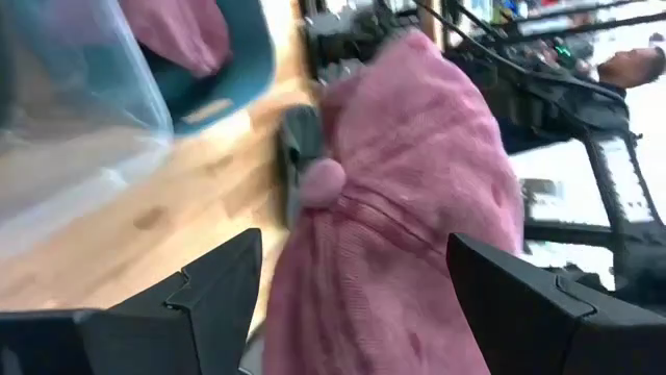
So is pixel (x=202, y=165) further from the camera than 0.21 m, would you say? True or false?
true
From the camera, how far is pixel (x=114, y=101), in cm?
Somewhere near 25.0 cm.
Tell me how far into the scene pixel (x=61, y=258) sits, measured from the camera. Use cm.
Around 31.5 cm.
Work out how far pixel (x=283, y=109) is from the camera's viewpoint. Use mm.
579 mm from the camera.
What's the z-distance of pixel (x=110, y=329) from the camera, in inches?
Depth: 1.6 in.
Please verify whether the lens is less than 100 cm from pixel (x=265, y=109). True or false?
true
